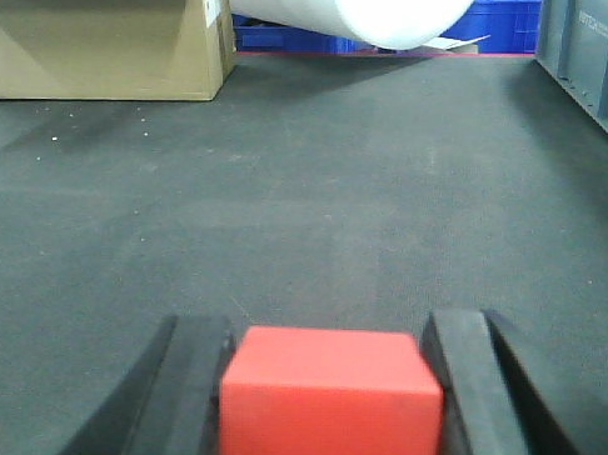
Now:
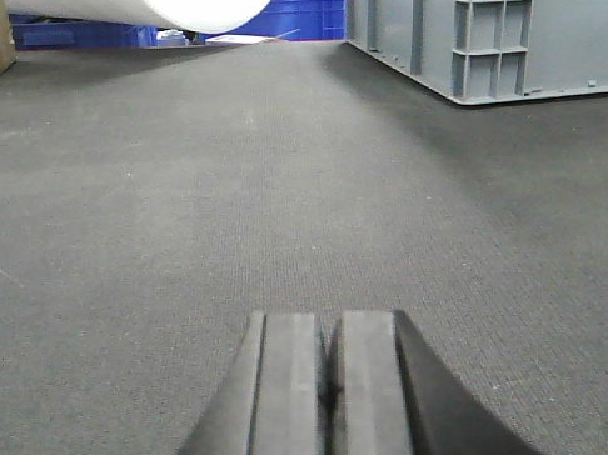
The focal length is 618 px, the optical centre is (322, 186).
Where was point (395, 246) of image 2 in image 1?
[549, 335]
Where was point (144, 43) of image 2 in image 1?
[341, 49]
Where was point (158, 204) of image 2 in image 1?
[350, 252]
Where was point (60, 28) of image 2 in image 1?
[272, 32]
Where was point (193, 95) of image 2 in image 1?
[383, 123]
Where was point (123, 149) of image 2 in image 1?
[323, 184]
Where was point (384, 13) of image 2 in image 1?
[579, 46]
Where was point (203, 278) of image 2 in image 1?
hidden
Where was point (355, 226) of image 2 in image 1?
[516, 306]
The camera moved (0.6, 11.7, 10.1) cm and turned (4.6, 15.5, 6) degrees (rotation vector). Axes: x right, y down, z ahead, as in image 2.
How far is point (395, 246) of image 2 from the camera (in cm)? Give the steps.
In image 1: (549, 335)
Lens distortion: small
Without the rotation = (549, 335) rotated by (-4.6, -15.5, -6) degrees = (391, 362)
Parallax in y = 362 - 246 = 116 px
Pixels from centre = 362 - 186 = 176 px
Depth = (focal length * move down - pixels from centre * move ahead) / parallax = (618 * 11.7 - 176 * 10.1) / 116 = (7230.6 - 1777.6) / 116 = 5453 / 116 = 47.0 cm
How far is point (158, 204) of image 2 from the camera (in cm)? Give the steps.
In image 1: (350, 252)
Lens distortion: small
Without the rotation = (350, 252) rotated by (-4.6, -15.5, -6) degrees = (190, 311)
Parallax in y = 311 - 204 = 107 px
Pixels from centre = 311 - 186 = 125 px
Depth = (focal length * move down - pixels from centre * move ahead) / parallax = (618 * 11.7 - 125 * 10.1) / 107 = (7230.6 - 1262.5) / 107 = 5968.1 / 107 = 55.8 cm
